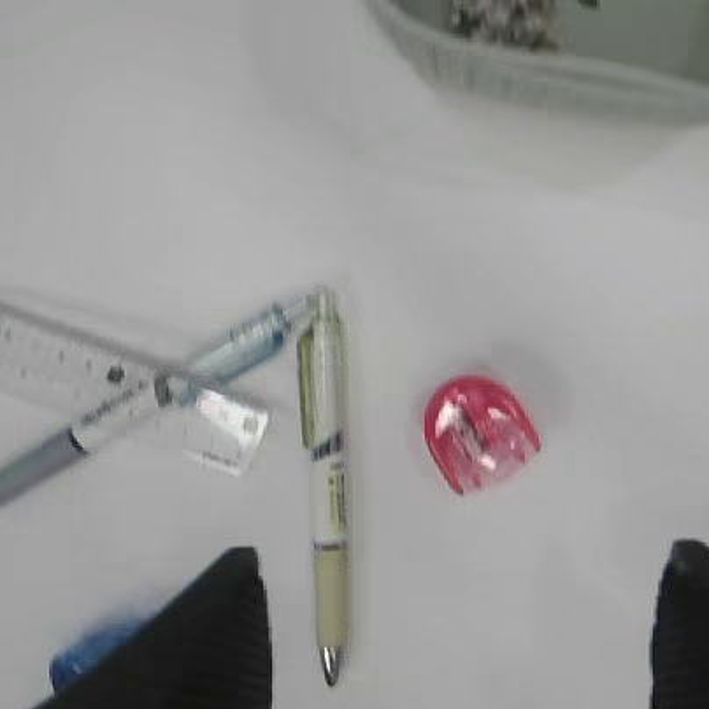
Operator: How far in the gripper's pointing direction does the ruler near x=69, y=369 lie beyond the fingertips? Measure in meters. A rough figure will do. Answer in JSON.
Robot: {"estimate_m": 0.19}
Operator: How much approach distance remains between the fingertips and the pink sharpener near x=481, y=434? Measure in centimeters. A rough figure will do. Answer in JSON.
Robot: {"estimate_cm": 17}
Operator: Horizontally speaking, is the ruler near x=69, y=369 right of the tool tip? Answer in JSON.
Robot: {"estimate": false}
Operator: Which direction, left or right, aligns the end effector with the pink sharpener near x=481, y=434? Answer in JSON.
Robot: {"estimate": "right"}
